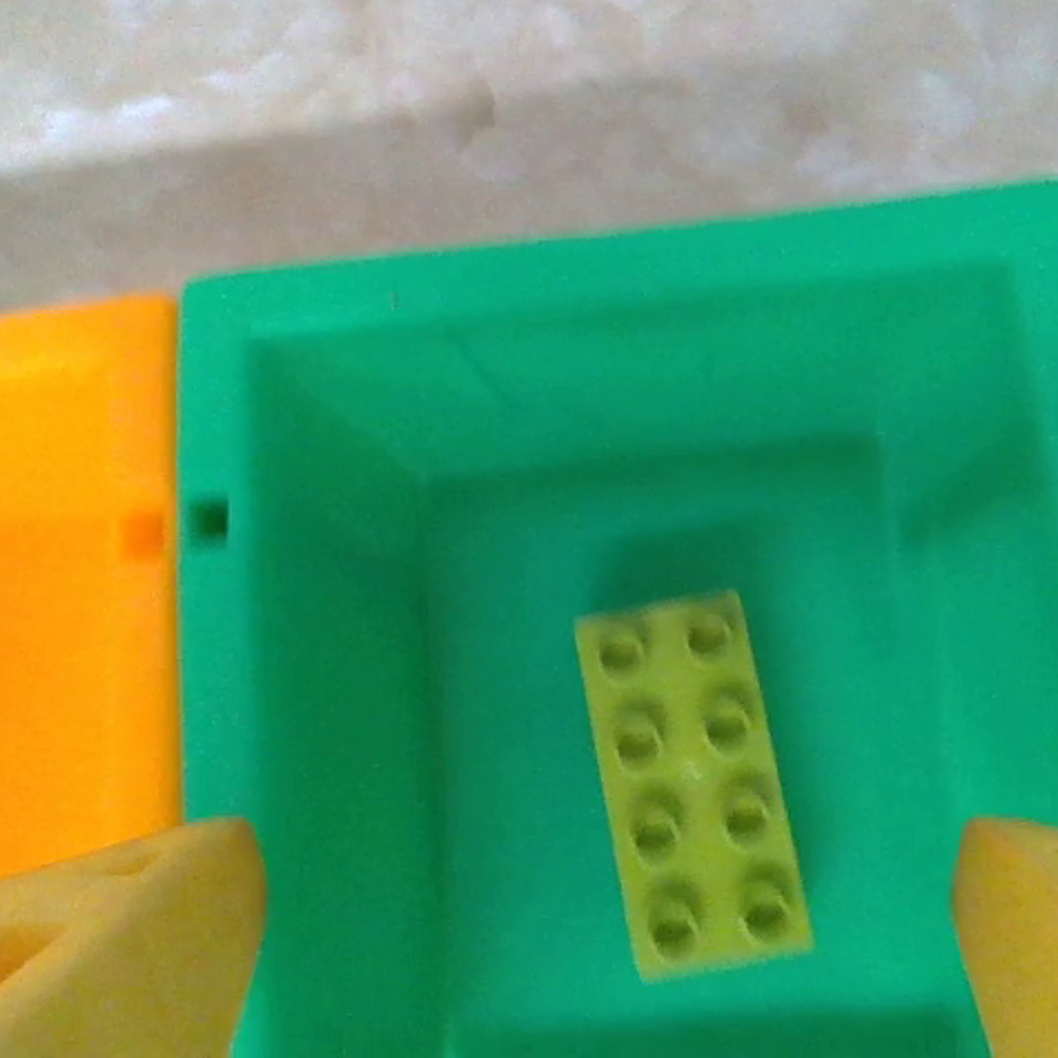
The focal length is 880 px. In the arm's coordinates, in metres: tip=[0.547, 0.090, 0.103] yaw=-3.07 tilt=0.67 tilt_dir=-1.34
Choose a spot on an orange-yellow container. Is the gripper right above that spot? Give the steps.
Orange-yellow container: at (36, 747)
Where the gripper would land: (651, 807)
Offset right in the image ≈ -0.136 m
Offset up in the image ≈ 0.009 m
Image right, in the arm's axes = (cos(yaw), sin(yaw)) = (cos(-3.07), sin(-3.07)) = (-0.997, -0.072)
Image up, in the arm's axes = (-sin(yaw), cos(yaw)) = (0.072, -0.997)
Move = offset right × image right + offset up × image up = -0.136 × (-0.997, -0.072) + 0.009 × (0.072, -0.997) = (0.136, 0.001) m
Goal = tip + move = (0.547, 0.090) + (0.136, 0.001) = (0.683, 0.091) m
Distance to move = √(0.136² + 0.001²) = 0.136 m
Lined up (within 0.02 m)? 0.136 ≥ 0.02, so no
